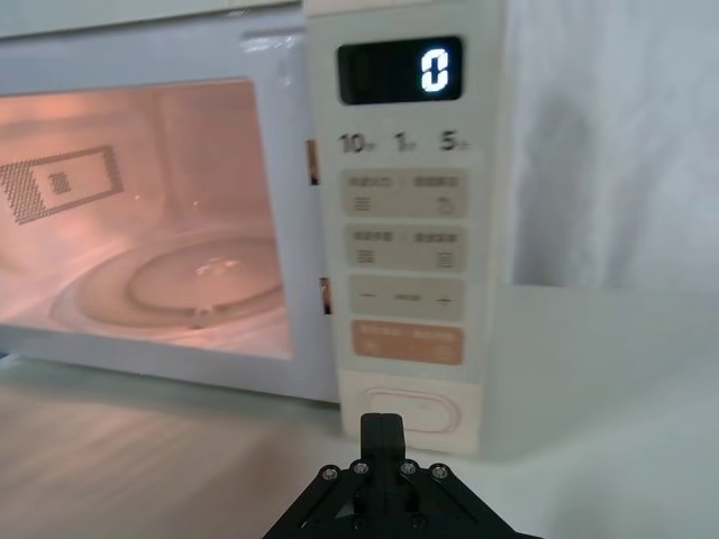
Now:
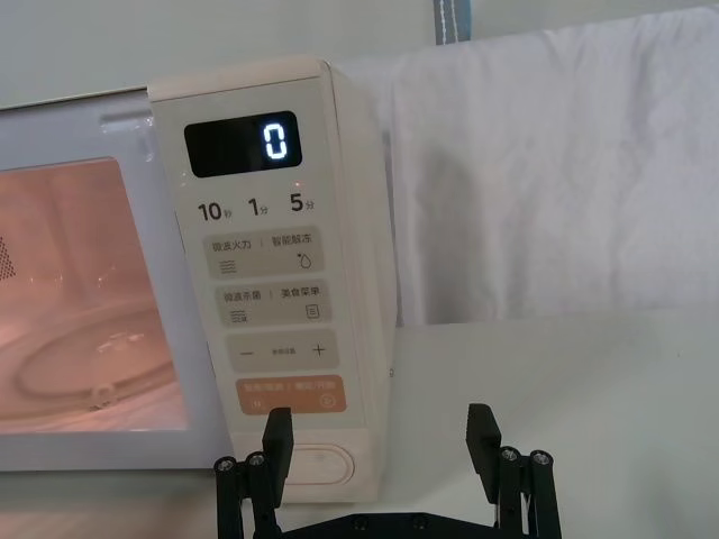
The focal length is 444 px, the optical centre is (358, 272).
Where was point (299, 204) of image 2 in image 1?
[450, 144]
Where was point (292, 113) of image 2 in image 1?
[459, 40]
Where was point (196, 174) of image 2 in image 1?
[343, 101]
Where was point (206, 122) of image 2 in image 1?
[362, 44]
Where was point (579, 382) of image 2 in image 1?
[692, 366]
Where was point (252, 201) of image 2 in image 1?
[399, 135]
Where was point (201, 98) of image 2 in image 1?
[361, 15]
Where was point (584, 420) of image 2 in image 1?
[699, 408]
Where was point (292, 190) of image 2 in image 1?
[446, 127]
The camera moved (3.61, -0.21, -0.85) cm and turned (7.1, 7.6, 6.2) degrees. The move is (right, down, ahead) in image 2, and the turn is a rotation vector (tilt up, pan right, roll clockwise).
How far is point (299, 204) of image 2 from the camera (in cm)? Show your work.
Same point in image 1: (450, 144)
Lens distortion: small
Without the rotation = (450, 144) rotated by (-7.1, -7.6, -6.2) degrees = (377, 198)
Parallax in x = 377 - 299 = 78 px
Pixels from centre = 377 - 358 = 19 px
Depth = (focal length * move right - pixels from centre * move ahead) / parallax = (444 * 3.61 - 19 * (-0.85)) / 78 = (1602.84 - (-16.15)) / 78 = 1618.99 / 78 = 20.8 cm
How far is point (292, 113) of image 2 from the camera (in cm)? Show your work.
Same point in image 1: (459, 40)
Lens distortion: small
Without the rotation = (459, 40) rotated by (-7.1, -7.6, -6.2) degrees = (374, 104)
Parallax in x = 374 - 292 = 82 px
Pixels from centre = 374 - 358 = 16 px
Depth = (focal length * move right - pixels from centre * move ahead) / parallax = (444 * 3.61 - 16 * (-0.85)) / 82 = (1602.84 - (-13.6)) / 82 = 1616.44 / 82 = 19.7 cm
